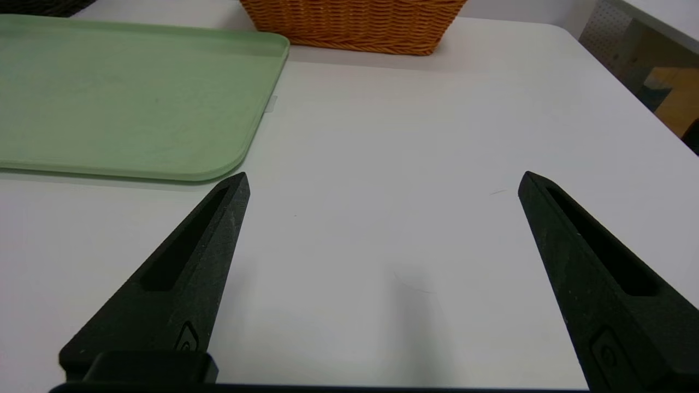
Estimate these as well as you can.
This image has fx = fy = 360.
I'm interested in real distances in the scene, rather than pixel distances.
- point [597, 278] to point [278, 41] dist: 17.2in.
- distance from camera to point [661, 368]: 2.4in.
- point [71, 100] distance from viewpoint: 12.9in.
